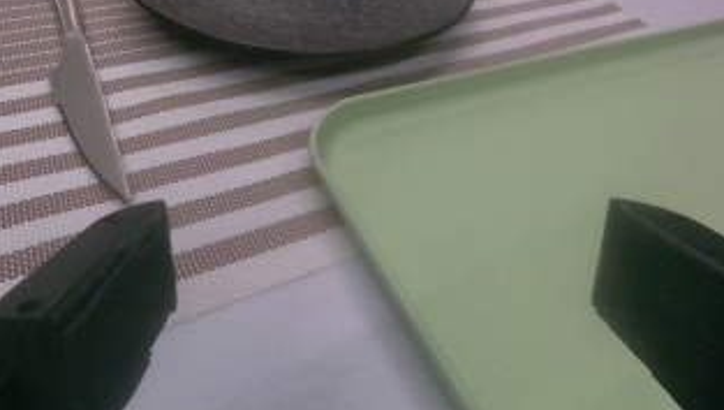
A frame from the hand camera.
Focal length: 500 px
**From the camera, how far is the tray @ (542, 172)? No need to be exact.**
~23 centimetres

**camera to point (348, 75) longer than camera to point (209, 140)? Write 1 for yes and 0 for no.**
1

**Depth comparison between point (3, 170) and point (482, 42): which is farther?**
point (482, 42)

